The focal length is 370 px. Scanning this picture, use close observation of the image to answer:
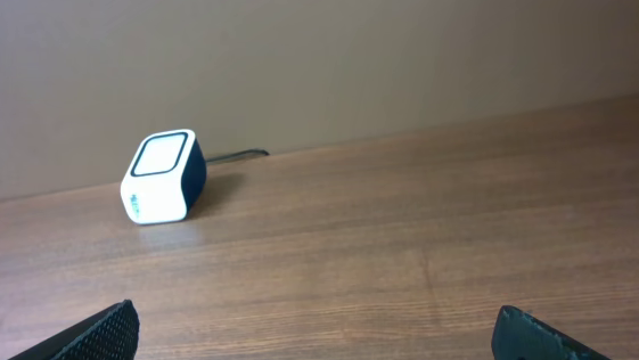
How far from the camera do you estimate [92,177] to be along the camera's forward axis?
2.171ft

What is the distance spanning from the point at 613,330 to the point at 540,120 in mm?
382

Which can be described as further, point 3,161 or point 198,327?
point 3,161

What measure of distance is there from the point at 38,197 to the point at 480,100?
2.596 feet

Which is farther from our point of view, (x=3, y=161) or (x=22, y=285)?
(x=3, y=161)

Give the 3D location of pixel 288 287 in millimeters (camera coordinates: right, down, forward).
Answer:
(-29, 101, 346)

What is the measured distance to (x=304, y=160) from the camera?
58.8 centimetres

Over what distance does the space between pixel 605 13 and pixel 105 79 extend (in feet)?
2.429

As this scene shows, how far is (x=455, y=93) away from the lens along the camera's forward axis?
57.7 centimetres

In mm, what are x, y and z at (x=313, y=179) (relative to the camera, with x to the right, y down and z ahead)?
(-8, -1, 527)

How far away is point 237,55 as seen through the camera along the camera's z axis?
21.88 inches

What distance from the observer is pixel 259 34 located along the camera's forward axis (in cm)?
54.0

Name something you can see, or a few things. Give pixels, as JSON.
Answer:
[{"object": "dark cable", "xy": [236, 155]}]

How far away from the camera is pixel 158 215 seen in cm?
49.2

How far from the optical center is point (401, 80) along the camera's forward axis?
569 millimetres

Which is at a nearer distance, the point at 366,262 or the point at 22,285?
the point at 366,262

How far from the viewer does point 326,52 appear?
1.808 ft

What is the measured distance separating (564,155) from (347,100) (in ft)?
0.996
